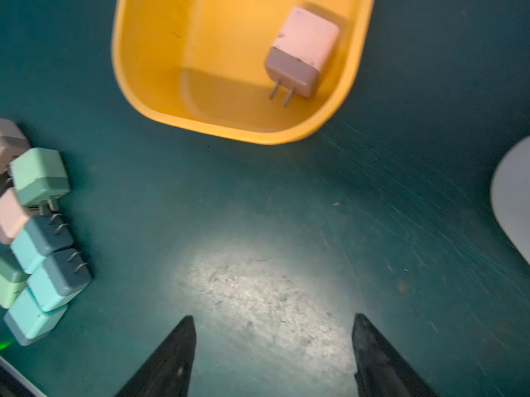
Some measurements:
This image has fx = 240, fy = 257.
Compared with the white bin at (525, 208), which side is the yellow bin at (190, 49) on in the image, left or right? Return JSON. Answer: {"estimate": "left"}
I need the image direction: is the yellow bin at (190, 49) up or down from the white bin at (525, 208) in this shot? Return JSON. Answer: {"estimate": "up"}
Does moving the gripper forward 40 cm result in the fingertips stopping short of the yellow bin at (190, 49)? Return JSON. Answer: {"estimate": false}
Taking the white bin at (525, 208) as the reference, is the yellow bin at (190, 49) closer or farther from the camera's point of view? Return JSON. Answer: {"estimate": "farther"}
